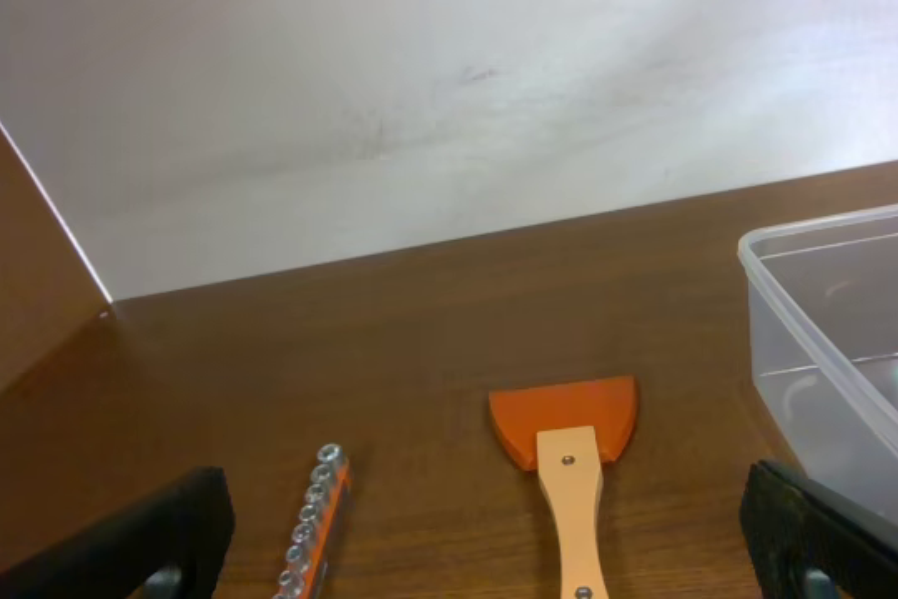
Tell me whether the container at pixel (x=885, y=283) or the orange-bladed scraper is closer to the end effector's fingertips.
the orange-bladed scraper
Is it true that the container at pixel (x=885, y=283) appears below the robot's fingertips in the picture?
no
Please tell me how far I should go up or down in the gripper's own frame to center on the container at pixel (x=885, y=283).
down: 5.3 cm
